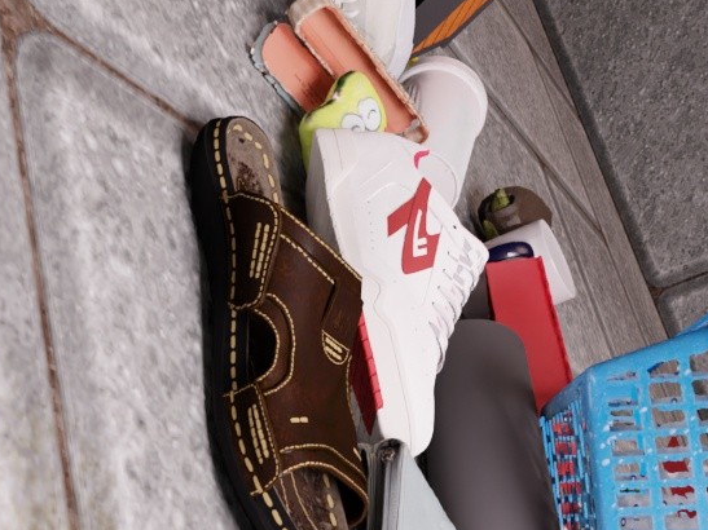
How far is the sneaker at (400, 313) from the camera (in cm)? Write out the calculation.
Edge pixels: (341, 128), (421, 455)
Physical size across the view ≈ 20.8 cm
Size in the image = √((421 − 341)² + (455 − 128)²) = 337 px
Focal length ≈ 1190 px
Depth = focal length × physical size ÷ size in the image = 1190 × 20.8 ÷ 337 = 73.4 cm
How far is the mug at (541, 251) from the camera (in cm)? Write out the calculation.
Edge pixels: (502, 234), (575, 297)
Physical size across the view ≈ 9.0 cm
Size in the image = √((575 − 502)² + (297 − 234)²) = 96 px
Depth = focal length × physical size ÷ size in the image = 1190 × 9.0 ÷ 96 = 111.6 cm
